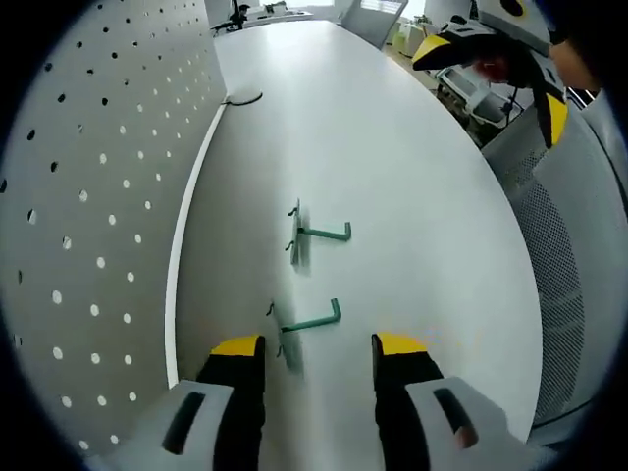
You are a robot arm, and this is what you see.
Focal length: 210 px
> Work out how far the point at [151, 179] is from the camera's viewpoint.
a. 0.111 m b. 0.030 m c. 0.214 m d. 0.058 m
a.
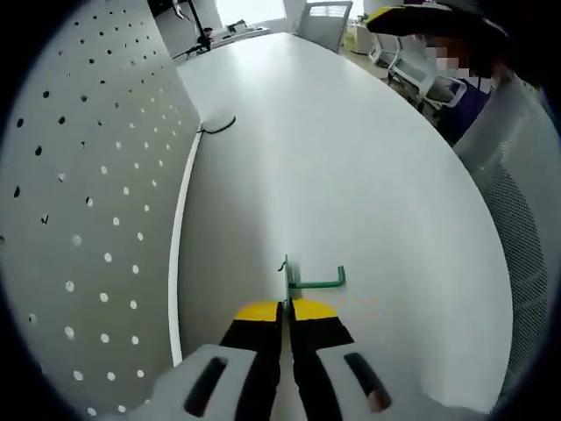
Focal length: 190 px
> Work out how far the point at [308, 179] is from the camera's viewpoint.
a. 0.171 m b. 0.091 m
a.
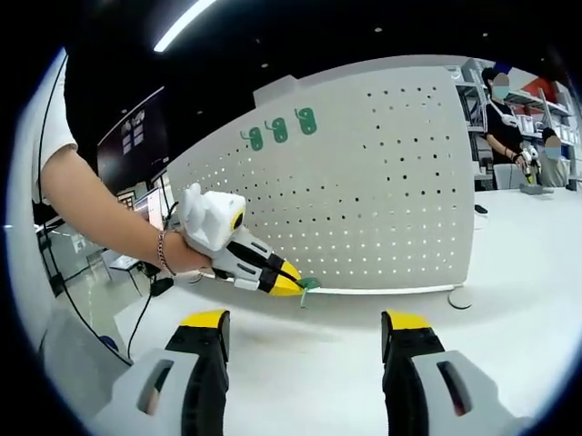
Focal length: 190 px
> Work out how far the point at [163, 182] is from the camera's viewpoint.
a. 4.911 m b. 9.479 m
a.
